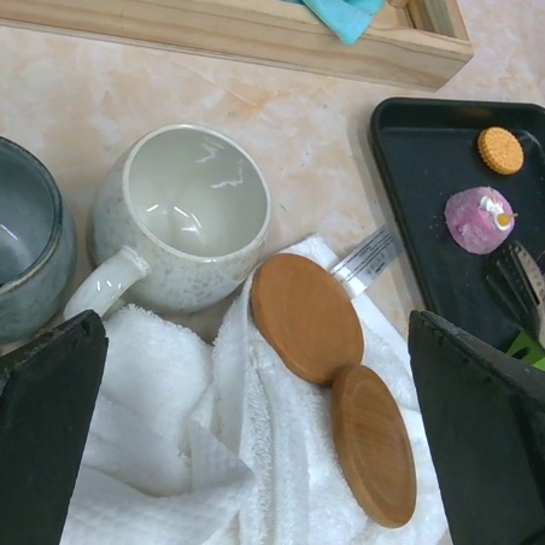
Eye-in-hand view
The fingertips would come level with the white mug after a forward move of 15.6 centimetres.
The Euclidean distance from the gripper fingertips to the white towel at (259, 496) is 10.8 centimetres.
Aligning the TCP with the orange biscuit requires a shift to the right.
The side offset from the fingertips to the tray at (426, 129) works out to 15.4 centimetres right.
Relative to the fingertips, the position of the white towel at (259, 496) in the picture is lower.
